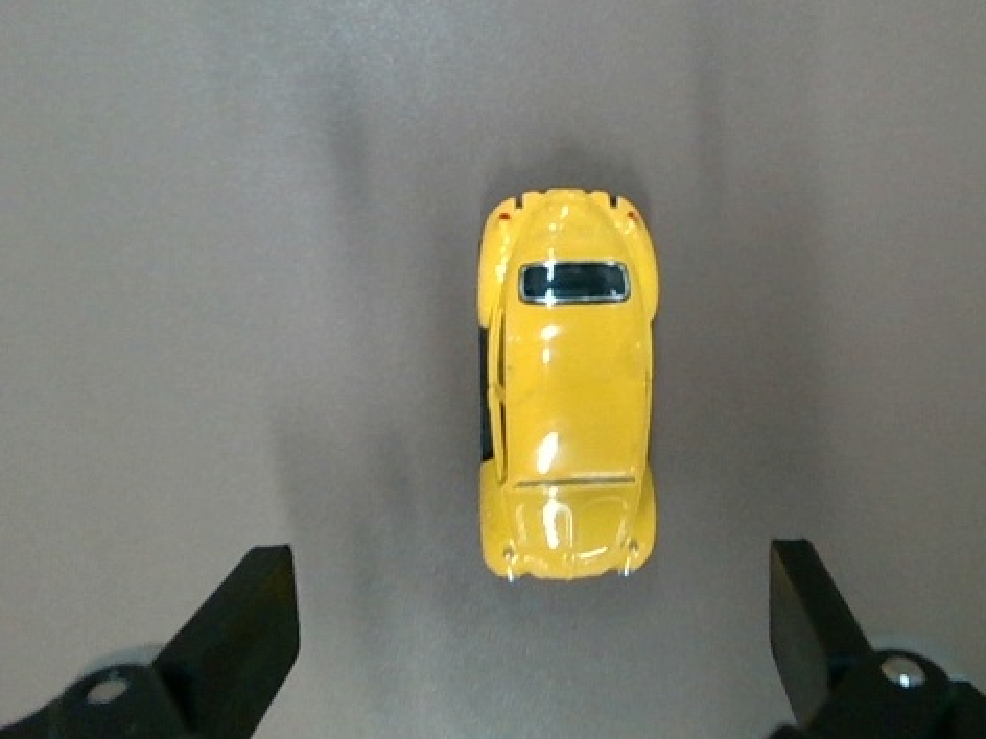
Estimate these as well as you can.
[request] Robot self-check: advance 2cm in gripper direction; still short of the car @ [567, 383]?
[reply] Yes.
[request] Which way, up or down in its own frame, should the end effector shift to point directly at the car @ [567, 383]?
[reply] Up.
